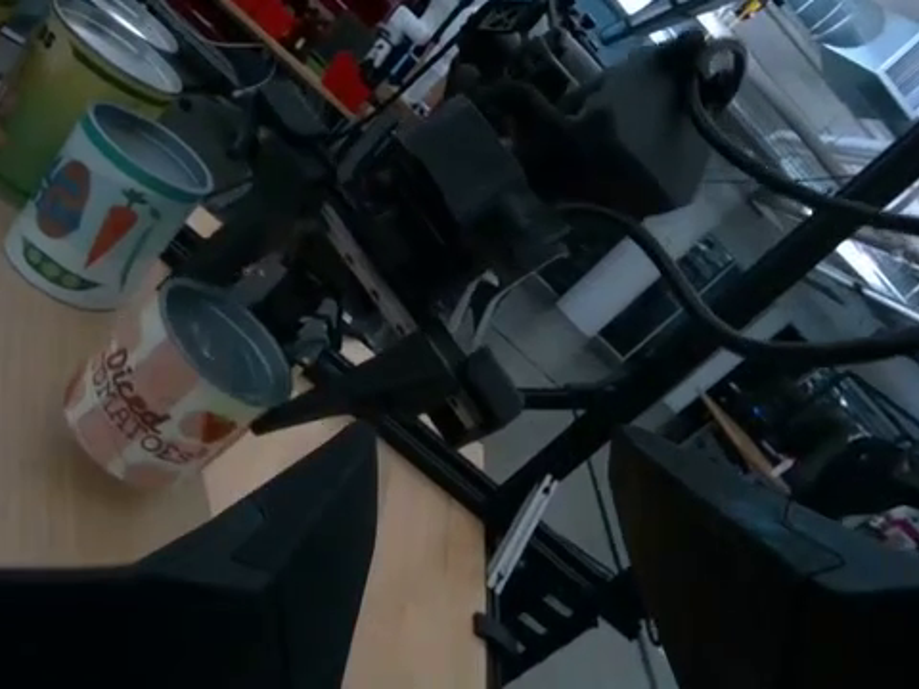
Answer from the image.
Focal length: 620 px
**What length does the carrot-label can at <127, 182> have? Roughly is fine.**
About 10 cm

